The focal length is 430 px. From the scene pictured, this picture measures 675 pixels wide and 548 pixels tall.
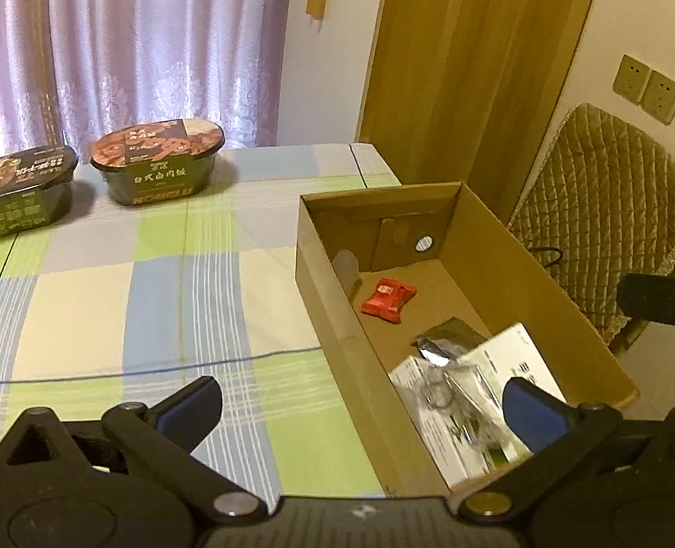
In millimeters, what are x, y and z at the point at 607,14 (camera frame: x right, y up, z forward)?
(583, 586, 680)

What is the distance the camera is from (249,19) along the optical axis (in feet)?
4.148

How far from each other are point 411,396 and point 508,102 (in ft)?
2.541

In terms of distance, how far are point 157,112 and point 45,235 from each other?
1.040 metres

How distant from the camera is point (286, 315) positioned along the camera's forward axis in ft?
1.627

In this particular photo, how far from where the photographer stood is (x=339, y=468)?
0.369 metres

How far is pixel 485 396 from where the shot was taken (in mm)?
339

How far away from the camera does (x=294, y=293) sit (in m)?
0.521

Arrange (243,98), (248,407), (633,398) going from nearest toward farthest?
(633,398), (248,407), (243,98)

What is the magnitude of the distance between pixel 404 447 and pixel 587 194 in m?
0.753

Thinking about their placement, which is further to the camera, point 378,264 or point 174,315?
point 378,264

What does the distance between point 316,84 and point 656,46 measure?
0.816 metres

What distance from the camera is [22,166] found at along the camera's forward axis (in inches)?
19.56

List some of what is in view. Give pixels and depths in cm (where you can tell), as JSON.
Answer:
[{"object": "white carton", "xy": [511, 370]}, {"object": "checked tablecloth", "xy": [84, 300], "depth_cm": 46.1}, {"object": "red packet", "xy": [389, 297], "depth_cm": 50.9}, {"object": "foil sachet", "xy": [442, 344], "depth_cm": 44.4}, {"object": "cardboard box", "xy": [340, 323], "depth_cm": 37.9}]

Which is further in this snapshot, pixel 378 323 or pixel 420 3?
pixel 420 3

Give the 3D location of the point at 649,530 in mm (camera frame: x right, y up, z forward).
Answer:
(46, -39, 42)

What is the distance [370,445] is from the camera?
36.2 centimetres

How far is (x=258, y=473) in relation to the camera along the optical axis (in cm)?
35.4
